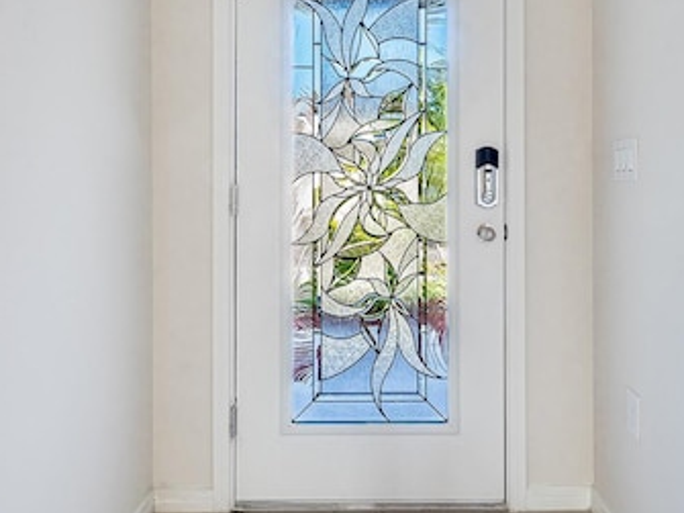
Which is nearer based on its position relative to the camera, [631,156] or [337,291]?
[631,156]

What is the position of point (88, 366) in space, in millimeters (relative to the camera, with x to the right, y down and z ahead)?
(-659, 281, 2068)

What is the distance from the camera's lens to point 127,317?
92.3 inches

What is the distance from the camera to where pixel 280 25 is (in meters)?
2.48

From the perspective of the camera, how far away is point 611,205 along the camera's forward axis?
2.29m

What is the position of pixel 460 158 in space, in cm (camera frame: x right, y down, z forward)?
(39, -33, 250)

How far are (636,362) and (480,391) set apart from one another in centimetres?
59

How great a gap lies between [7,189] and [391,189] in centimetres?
127

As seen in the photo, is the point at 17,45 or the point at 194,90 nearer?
the point at 17,45

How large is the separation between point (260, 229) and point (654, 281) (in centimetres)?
123

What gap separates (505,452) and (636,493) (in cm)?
51

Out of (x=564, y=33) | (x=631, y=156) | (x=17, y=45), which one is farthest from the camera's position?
(x=564, y=33)

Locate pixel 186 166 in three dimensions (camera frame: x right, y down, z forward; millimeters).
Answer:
(-512, -301, 2536)

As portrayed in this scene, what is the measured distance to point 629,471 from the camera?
220cm

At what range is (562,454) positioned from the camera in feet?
8.52

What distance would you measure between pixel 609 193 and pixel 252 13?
1.28 meters

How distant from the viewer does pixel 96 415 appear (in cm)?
214

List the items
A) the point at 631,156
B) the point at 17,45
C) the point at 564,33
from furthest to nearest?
the point at 564,33 > the point at 631,156 > the point at 17,45

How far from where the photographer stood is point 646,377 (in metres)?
2.04

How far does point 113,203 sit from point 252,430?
91 centimetres

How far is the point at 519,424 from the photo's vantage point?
257 centimetres

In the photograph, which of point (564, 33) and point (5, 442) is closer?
point (5, 442)

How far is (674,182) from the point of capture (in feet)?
5.86
